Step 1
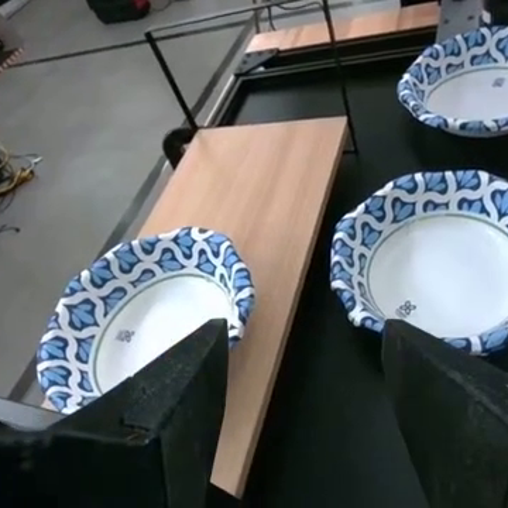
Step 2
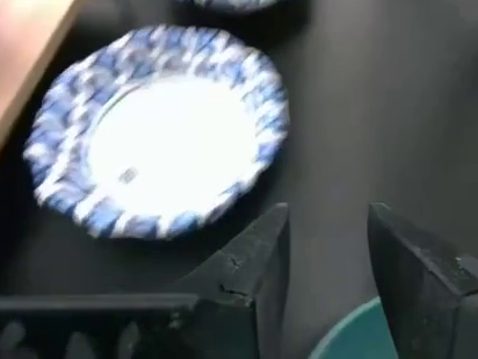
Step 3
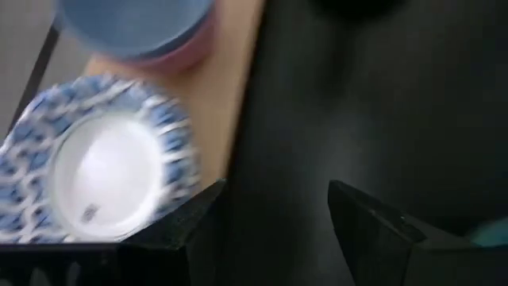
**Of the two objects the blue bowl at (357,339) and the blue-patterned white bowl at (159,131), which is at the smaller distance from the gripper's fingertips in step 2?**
blue bowl

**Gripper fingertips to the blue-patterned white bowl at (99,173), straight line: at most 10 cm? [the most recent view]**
no

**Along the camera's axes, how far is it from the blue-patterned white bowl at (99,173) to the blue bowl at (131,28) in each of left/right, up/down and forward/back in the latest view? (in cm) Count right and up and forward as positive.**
(4.9, 14.2, -2.9)

